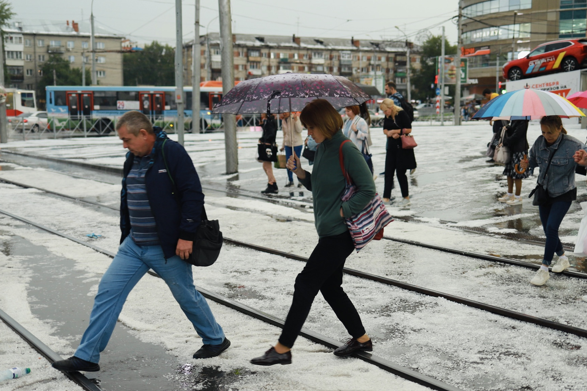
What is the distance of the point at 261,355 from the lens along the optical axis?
4530 millimetres

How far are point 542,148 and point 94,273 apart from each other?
471 centimetres

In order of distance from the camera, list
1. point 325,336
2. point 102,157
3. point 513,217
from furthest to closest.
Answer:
point 102,157 → point 513,217 → point 325,336

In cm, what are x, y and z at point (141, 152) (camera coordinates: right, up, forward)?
(-95, 27, 411)

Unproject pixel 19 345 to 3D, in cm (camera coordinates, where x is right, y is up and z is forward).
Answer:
(-199, -109, 477)

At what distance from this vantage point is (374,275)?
6641 millimetres

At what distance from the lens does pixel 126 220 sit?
172 inches

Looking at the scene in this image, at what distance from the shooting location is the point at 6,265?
7.30 metres

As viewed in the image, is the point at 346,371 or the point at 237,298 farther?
the point at 237,298

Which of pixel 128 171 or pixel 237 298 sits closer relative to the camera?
pixel 128 171

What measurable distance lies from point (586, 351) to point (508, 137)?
6763mm

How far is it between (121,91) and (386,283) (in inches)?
1508

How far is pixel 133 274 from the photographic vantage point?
4.26 metres

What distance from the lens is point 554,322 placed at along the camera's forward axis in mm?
5064

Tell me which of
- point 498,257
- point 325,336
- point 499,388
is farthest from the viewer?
point 498,257

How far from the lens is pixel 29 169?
18465 millimetres

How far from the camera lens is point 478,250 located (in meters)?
7.72

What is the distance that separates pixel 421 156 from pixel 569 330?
1458cm

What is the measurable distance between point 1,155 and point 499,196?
18.8 meters

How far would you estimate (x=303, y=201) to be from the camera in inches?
476

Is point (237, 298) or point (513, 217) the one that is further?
point (513, 217)

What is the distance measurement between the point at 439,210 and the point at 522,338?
5947 millimetres

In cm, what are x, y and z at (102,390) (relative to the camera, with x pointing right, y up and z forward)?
(-116, -118, 398)
